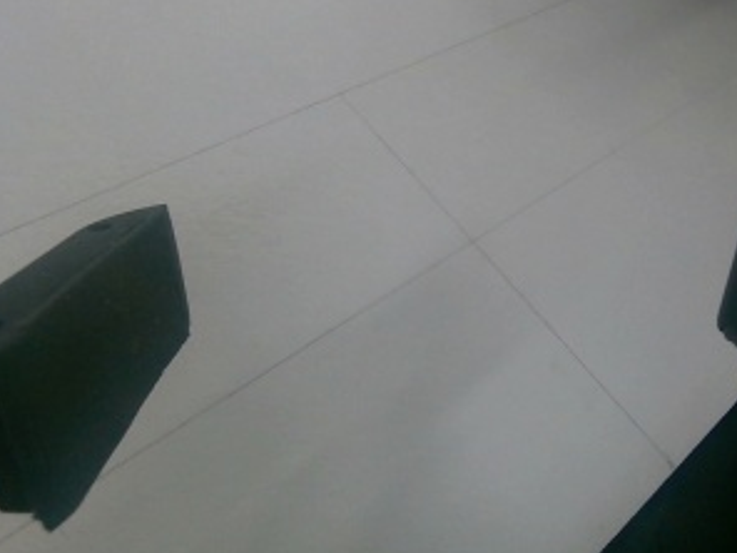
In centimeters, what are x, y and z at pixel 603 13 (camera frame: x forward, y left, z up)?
(29.1, -13.3, 14.8)

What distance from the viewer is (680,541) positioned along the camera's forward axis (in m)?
0.16

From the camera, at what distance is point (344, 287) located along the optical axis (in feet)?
0.64

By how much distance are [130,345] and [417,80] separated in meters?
0.21

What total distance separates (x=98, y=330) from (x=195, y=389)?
4.27 inches

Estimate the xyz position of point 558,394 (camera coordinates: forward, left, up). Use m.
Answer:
(0.183, -0.067, -0.041)

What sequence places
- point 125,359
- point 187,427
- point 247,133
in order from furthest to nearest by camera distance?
point 247,133
point 187,427
point 125,359

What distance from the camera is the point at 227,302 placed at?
190mm

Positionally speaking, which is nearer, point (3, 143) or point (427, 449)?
point (427, 449)

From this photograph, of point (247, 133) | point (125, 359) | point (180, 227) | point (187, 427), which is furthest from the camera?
point (247, 133)

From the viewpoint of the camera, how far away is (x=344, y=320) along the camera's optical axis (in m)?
0.19

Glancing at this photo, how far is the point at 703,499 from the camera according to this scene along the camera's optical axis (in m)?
0.17

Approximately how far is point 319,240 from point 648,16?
0.792ft

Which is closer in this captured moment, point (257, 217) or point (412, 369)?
point (412, 369)

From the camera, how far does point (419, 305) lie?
195 mm

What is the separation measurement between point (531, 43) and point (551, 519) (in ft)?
0.74

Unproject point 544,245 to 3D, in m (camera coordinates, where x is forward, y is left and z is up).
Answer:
(0.213, -0.071, 0.013)

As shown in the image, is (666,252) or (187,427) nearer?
(187,427)

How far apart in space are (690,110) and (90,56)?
0.28m

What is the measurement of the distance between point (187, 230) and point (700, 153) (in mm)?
234

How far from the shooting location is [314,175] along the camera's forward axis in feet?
0.72

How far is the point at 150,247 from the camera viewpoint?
0.08m

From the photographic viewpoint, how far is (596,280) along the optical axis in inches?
8.15
